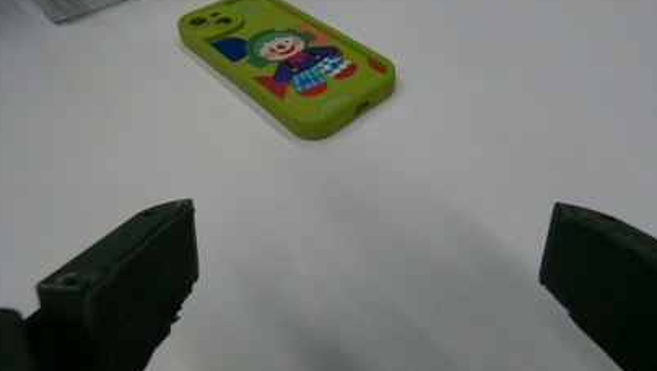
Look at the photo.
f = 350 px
> How far is point (631, 202) from where the picture was taken? Reply in plain English.
Roughly 16.1 centimetres from the viewpoint.
> Is point (241, 28) more in the foreground than point (249, 230)?
no
> Which of point (70, 212) and point (161, 295) is at the front, depth-wise? Reply in plain English.
Looks like point (161, 295).
